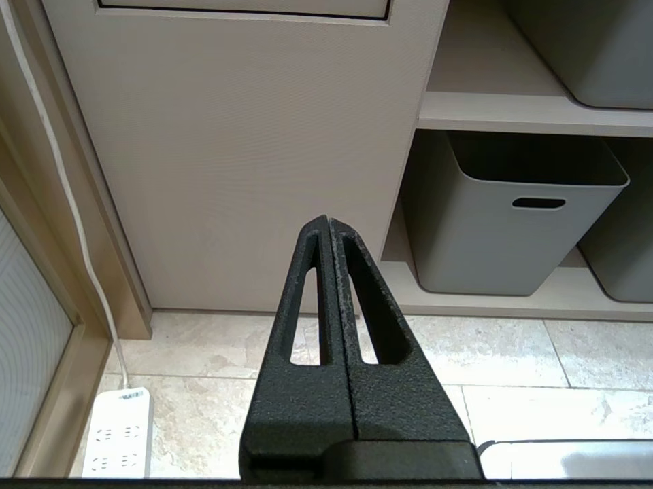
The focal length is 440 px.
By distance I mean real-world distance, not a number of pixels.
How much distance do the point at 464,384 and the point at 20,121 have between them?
78.4cm

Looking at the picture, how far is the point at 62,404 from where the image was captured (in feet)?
2.088

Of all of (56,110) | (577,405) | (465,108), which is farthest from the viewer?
(577,405)

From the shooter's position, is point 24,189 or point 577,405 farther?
point 577,405

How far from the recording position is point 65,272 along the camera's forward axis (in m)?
0.613

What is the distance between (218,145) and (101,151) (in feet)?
0.502

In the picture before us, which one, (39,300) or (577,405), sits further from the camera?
(577,405)

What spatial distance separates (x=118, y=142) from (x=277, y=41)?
240 millimetres

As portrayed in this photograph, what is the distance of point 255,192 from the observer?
24.60 inches

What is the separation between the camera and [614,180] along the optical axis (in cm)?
72.4

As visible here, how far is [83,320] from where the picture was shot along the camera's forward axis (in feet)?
2.240

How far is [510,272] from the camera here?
33.26 inches

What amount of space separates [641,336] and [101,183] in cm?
102.1

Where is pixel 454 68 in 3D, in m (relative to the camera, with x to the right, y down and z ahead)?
(0.182, -0.254, 0.663)

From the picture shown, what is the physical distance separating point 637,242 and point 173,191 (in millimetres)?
809

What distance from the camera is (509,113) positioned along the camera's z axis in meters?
0.594

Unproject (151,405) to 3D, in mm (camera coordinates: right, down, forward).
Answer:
(-296, 272, 724)

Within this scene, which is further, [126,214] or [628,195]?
[628,195]

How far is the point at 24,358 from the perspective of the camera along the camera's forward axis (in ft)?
1.834

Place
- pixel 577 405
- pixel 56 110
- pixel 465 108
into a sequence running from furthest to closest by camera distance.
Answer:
pixel 577 405, pixel 465 108, pixel 56 110

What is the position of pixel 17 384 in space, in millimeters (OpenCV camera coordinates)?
(-404, 183, 545)

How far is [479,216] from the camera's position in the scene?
0.726m

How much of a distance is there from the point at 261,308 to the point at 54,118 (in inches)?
19.38
